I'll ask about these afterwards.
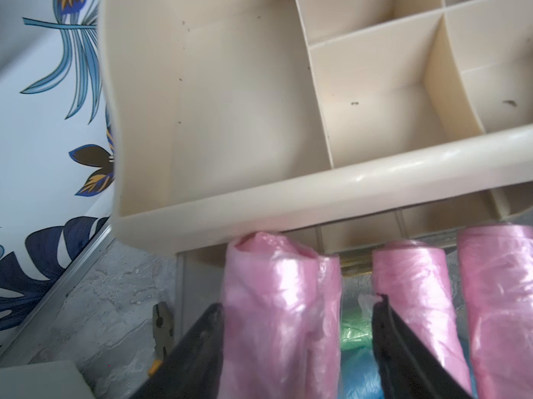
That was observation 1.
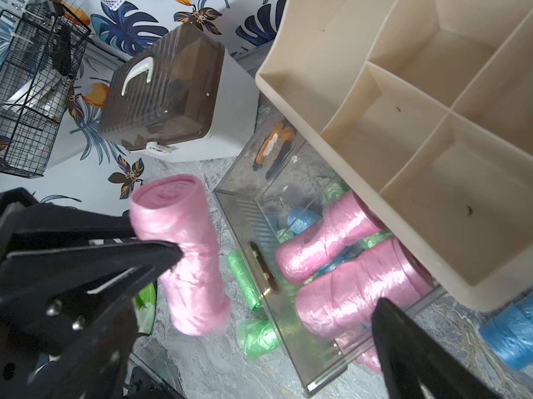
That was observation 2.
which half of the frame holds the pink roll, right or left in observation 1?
right
